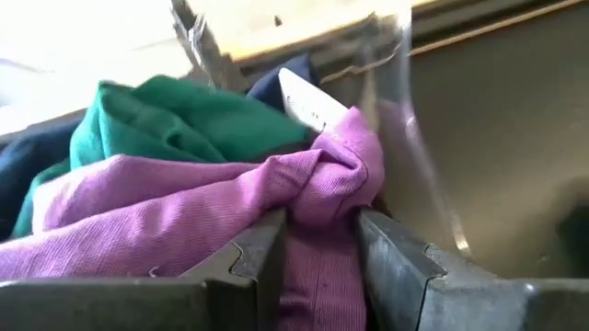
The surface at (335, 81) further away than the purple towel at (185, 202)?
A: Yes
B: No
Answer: A: Yes
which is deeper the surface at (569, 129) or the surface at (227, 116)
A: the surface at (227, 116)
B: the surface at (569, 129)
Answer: B: the surface at (569, 129)
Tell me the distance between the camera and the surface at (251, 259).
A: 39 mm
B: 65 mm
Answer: B: 65 mm
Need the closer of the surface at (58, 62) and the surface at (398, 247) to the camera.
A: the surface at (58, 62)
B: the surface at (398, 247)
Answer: B: the surface at (398, 247)
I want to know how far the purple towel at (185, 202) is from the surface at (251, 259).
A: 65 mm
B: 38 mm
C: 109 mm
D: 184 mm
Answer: B: 38 mm
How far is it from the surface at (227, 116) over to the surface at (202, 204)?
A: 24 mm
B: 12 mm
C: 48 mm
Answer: C: 48 mm
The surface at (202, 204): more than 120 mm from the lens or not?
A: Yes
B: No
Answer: B: No
